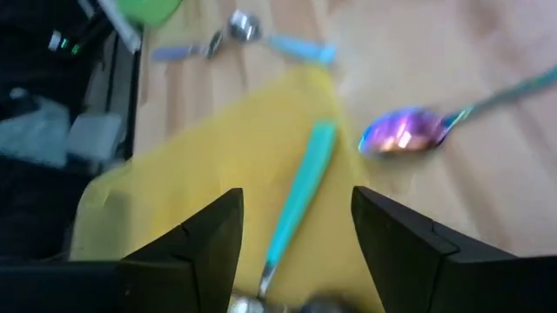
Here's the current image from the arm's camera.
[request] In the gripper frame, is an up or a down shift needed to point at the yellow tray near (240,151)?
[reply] In the gripper's own frame, the vertical direction toward the yellow tray near (240,151) is down.
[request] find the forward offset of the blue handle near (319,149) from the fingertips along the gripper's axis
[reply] Around 106 mm forward.
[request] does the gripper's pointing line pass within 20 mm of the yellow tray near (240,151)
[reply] no
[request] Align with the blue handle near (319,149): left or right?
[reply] Right!
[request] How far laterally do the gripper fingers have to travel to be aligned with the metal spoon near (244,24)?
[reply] Roughly 46 mm to the left for the metal spoon near (244,24).
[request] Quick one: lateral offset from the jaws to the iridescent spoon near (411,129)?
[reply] About 73 mm to the right.
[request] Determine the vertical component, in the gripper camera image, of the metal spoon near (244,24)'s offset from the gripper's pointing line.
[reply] About 80 mm up.
